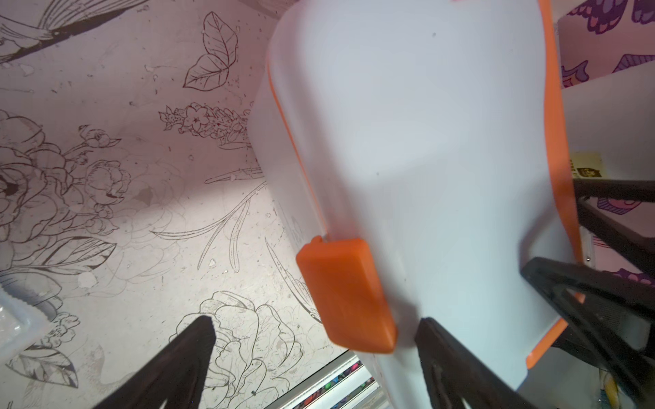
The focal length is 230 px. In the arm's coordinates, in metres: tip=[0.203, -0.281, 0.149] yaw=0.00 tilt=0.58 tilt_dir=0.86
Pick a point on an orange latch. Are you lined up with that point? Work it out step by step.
Orange latch: at (345, 293)
Going straight down, the gripper lands at: (260, 251)
Gap right in the image ≈ 0.008 m
Gap up in the image ≈ 0.017 m, ignoring height (the point only appears below the landing spot because of the viewpoint)
Image right, in the arm's axes = (cos(yaw), sin(yaw)) = (cos(0.00), sin(0.00)) = (1.000, 0.000)
Image up, in the arm's axes = (-sin(yaw), cos(yaw)) = (0.000, 1.000)
Move = gap right · image right + gap up · image up = 0.008 · (1.000, 0.000) + 0.017 · (0.000, 1.000) = (0.008, 0.017) m
Target = tip + move = (0.203, -0.281) + (0.008, 0.017) = (0.211, -0.264) m
Distance to move = √(0.008² + 0.017²) = 0.019 m
Lined up (within 0.02 m)? 0.019 < 0.02, so yes
